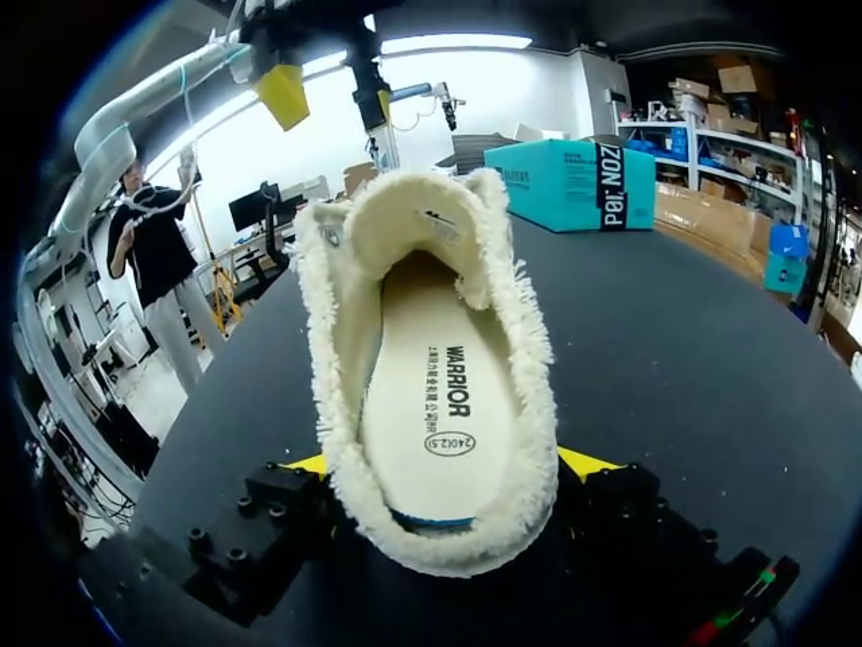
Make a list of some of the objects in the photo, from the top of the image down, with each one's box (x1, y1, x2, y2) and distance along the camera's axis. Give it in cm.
1. teal cardboard box: [485, 140, 656, 232]; 33.8 cm
2. brown cardboard box: [343, 162, 378, 198]; 140.3 cm
3. black office chair: [234, 182, 290, 305]; 164.9 cm
4. yellow tripod: [191, 187, 242, 336]; 226.4 cm
5. black computer monitor: [229, 190, 267, 232]; 225.6 cm

